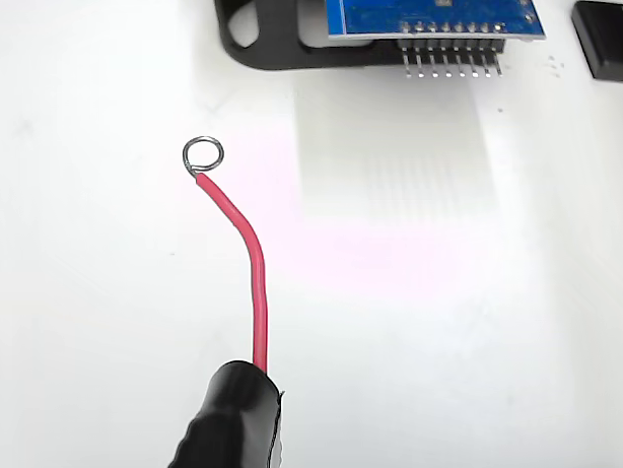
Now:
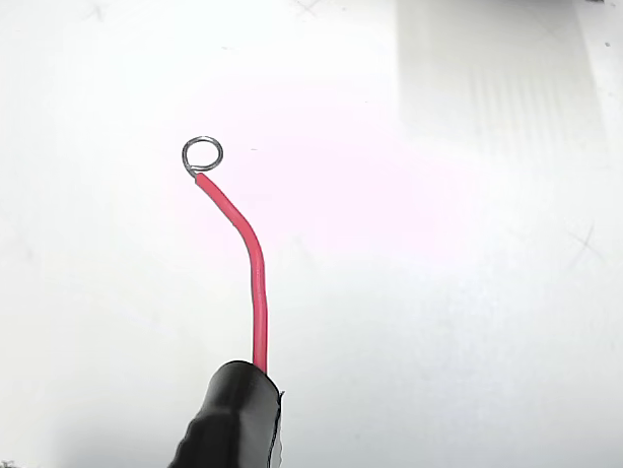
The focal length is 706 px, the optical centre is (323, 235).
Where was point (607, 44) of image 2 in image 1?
[499, 109]
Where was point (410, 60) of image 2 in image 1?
[310, 152]
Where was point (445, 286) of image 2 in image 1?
[351, 362]
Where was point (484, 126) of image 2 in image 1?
[380, 209]
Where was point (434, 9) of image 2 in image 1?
[332, 97]
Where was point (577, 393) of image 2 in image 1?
[479, 445]
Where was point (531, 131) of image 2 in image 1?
[425, 209]
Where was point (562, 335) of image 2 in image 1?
[462, 395]
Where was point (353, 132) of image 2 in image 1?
[261, 227]
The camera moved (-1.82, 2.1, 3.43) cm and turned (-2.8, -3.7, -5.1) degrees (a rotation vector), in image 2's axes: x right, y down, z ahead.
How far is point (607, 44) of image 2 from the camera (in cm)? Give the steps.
Match in image 1: (499, 109)
Lens distortion: too large to triangulate
Depth ≈ 29.7 cm
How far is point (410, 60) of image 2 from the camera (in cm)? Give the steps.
Match in image 1: (310, 152)
Lens distortion: too large to triangulate
Depth ≈ 29.5 cm
